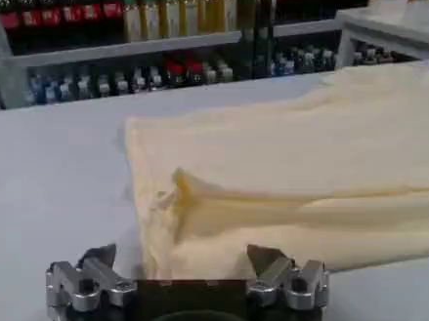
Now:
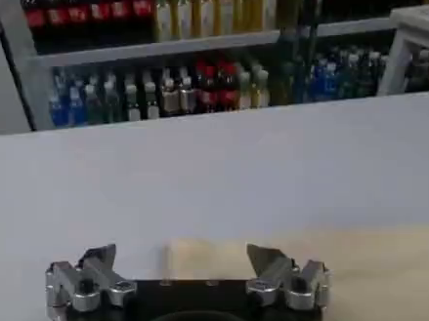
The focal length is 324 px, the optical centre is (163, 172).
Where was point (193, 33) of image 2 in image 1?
[161, 34]
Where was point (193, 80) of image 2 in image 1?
[163, 78]
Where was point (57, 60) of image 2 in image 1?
[32, 61]
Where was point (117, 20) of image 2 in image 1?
[89, 21]
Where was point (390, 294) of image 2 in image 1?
[289, 201]
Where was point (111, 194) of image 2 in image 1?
[76, 151]
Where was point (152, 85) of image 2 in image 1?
[125, 83]
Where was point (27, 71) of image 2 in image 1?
[3, 71]
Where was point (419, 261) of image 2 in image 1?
[316, 181]
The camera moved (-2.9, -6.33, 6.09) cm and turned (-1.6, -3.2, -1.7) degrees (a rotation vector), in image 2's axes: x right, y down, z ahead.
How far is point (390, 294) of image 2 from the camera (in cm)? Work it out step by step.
Match in image 1: (289, 201)
Lens distortion: small
Without the rotation = (289, 201) rotated by (1.6, 3.2, 1.7) degrees = (309, 197)
Disparity in y = 197 − 294 = -97 px
Pixels from centre = 197 − 172 = 25 px
Depth = (focal length × move down − pixels from centre × move ahead) ÷ disparity = (324 × (-6.33) − 25 × 6.09) ÷ (-97) = (-2050.92 − 152.25) ÷ (-97) = -2203.17 ÷ (-97) = 22.7 cm
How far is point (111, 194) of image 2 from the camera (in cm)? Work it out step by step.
Match in image 1: (76, 151)
Lens distortion: small
Without the rotation = (76, 151) rotated by (1.6, 3.2, 1.7) degrees = (96, 140)
Disparity in y = 140 − 194 = -54 px
Pixels from centre = 140 − 172 = -32 px
Depth = (focal length × move down − pixels from centre × move ahead) ÷ disparity = (324 × (-6.33) − (-32) × 6.09) ÷ (-54) = (-2050.92 − (-194.88)) ÷ (-54) = -1856.04 ÷ (-54) = 34.4 cm
